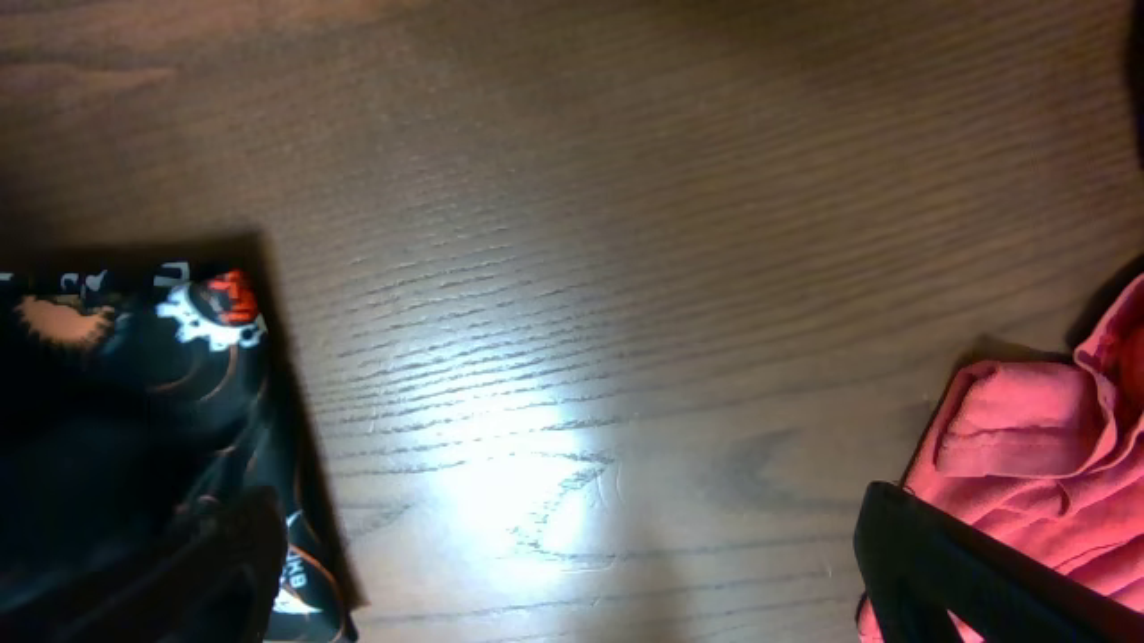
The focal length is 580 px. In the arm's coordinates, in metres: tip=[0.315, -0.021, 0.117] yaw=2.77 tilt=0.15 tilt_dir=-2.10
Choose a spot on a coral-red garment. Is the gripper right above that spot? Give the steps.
Coral-red garment: at (1026, 465)
Going straight down, the gripper lands at: (560, 316)
Offset right in the picture ≈ 0.179 m
Offset up in the picture ≈ -0.056 m
Picture right, in the arm's axes = (cos(yaw), sin(yaw)) = (cos(2.77), sin(2.77)) = (-0.932, 0.363)
Picture up, in the arm's axes = (-sin(yaw), cos(yaw)) = (-0.363, -0.932)
Move = offset right × picture right + offset up × picture up = 0.179 × (-0.932, 0.363) + (-0.056) × (-0.363, -0.932) = (-0.147, 0.117) m
Target = tip + move = (0.315, -0.021) + (-0.147, 0.117) = (0.168, 0.096) m
Length of the move = √((-0.147)² + 0.117²) = 0.188 m
Lined up (within 0.02 m)? 0.188 ≥ 0.02, so no
